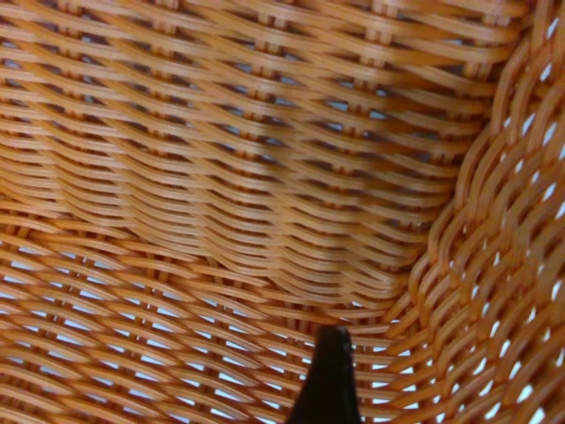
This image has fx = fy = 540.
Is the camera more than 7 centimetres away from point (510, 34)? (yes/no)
Yes.
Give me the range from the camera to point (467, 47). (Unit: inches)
About 5.3 inches from the camera.
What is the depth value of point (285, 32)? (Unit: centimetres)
That's 14.1 centimetres.
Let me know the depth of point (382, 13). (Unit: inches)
The camera is 5.3 inches from point (382, 13).
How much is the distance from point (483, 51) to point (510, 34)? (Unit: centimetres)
It comes to 0.7 centimetres.
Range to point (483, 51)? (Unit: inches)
I'd estimate 5.3 inches.
